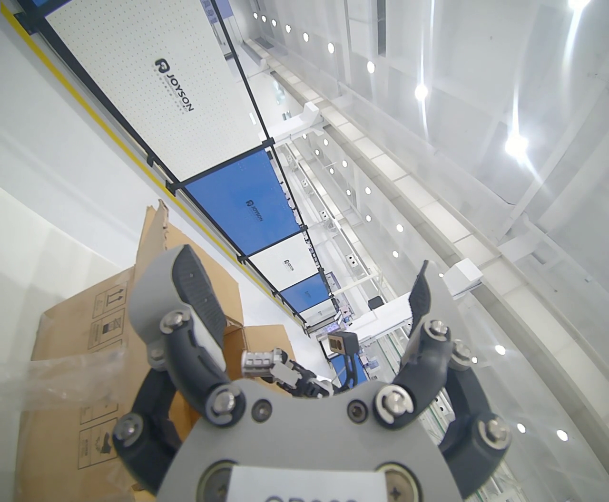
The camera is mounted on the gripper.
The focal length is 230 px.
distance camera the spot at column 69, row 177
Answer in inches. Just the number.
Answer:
46.5
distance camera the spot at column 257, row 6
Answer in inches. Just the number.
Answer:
289.8
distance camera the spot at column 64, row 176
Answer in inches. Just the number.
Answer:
45.2
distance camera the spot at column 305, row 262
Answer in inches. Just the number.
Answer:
164.5
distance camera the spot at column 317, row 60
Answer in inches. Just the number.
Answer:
276.9
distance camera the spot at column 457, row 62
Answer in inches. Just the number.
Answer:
146.7
